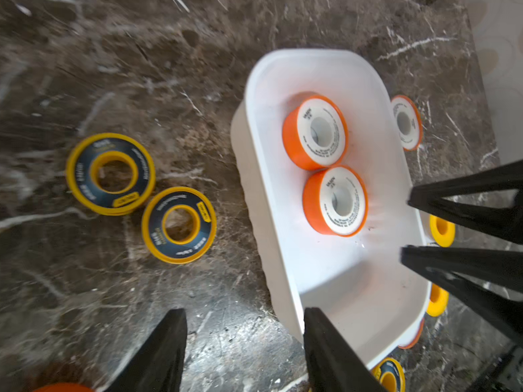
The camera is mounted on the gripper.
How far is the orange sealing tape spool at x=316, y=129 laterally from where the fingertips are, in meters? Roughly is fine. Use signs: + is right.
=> 0.08
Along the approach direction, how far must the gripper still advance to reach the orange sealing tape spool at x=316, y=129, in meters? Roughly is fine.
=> 0.18
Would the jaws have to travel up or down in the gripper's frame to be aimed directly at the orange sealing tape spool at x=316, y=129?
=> up
